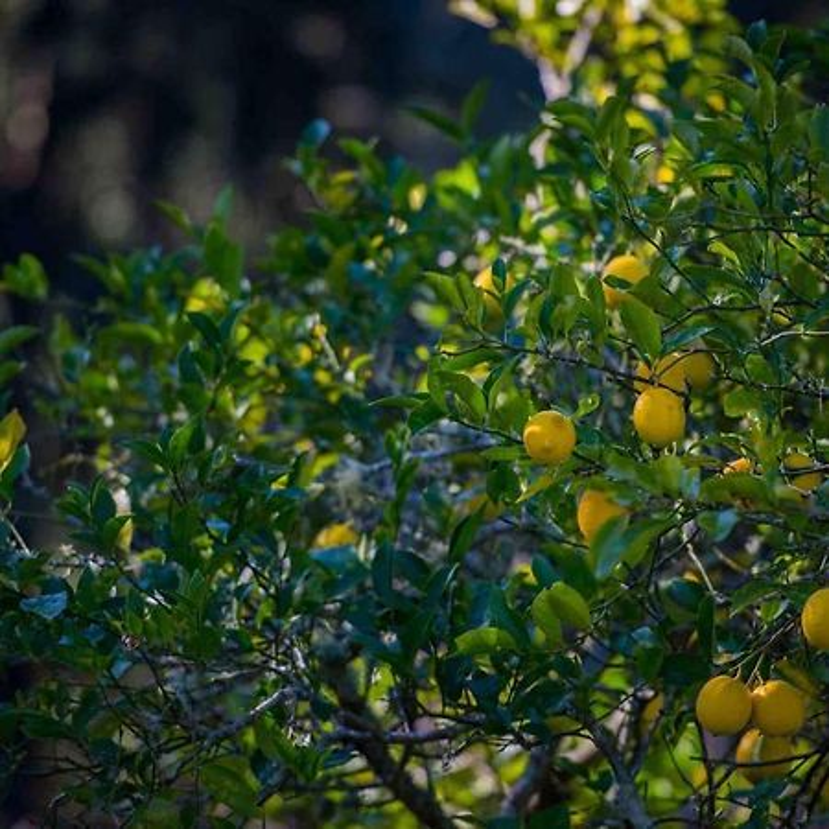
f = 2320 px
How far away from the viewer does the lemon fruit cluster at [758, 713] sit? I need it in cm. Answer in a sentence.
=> Looking through the camera, the lemon fruit cluster at [758, 713] is about 280cm away.
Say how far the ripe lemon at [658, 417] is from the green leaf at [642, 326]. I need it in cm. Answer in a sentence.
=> The real-world distance between the ripe lemon at [658, 417] and the green leaf at [642, 326] is approximately 11cm.
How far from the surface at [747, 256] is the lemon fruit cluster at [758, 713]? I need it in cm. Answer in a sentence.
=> The 3D distance between the lemon fruit cluster at [758, 713] and the surface at [747, 256] comes to 56cm.
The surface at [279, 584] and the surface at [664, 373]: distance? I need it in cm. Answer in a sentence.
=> The 3D distance between the surface at [279, 584] and the surface at [664, 373] comes to 71cm.
